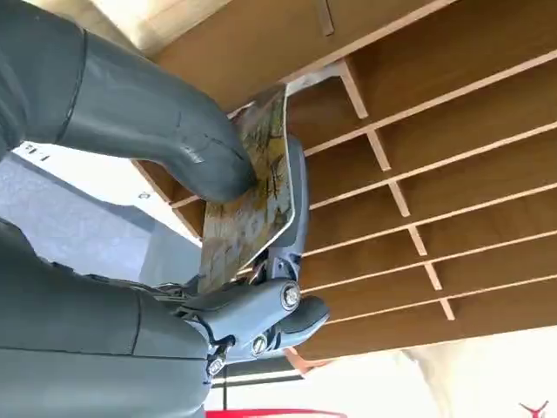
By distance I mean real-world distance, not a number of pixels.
The segment joining pixel (368, 343) and pixel (308, 275) has a length of six centimetres.
Pixel (368, 343) is at a depth of twenty-four centimetres.
Pixel (422, 300) appears at a camera distance of twenty-one centimetres.
A string stretched from pixel (445, 252) to pixel (422, 300) would measure three centimetres.
In camera coordinates, pixel (308, 275) has a depth of twenty-two centimetres.
From the lens, pixel (531, 313) is about twenty-one centimetres away.
